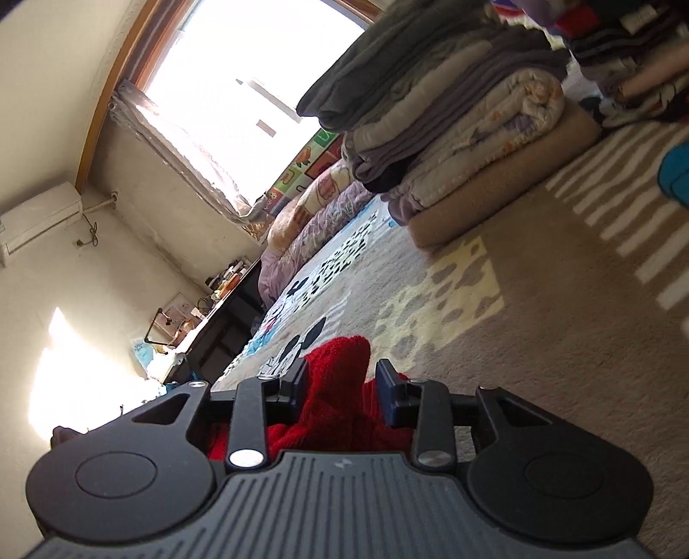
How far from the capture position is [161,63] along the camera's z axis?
4.980 ft

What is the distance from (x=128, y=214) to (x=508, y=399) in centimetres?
283.3

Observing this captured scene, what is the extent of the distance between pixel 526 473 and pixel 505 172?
293 millimetres

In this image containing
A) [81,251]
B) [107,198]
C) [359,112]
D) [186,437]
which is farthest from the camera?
[107,198]

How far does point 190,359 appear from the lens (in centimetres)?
141.9

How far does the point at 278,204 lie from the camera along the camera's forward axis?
178.7cm

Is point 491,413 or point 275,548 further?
point 491,413

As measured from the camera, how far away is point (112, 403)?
4.637 ft

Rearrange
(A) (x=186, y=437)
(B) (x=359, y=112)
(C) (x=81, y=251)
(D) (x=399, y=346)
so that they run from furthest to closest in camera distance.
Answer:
(C) (x=81, y=251) → (B) (x=359, y=112) → (D) (x=399, y=346) → (A) (x=186, y=437)

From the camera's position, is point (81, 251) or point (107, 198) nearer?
point (81, 251)

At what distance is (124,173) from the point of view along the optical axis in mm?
1973

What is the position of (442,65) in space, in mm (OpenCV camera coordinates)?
(99, -220, 245)

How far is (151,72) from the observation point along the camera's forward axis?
1541 mm

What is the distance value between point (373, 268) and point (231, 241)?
6.003 feet

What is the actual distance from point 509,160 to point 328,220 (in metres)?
1.068

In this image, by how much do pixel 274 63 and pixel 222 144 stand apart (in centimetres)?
59.9

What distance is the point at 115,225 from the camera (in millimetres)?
2115

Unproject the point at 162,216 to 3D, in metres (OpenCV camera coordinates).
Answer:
(-1.337, -0.563, 2.106)

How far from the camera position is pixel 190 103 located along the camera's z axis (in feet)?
5.436

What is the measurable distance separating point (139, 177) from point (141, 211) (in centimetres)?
28.7

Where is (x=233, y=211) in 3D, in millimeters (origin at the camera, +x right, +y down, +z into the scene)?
(-621, -461, 1760)

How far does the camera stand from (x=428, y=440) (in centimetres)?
6.2

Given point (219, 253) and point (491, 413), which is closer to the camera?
point (491, 413)
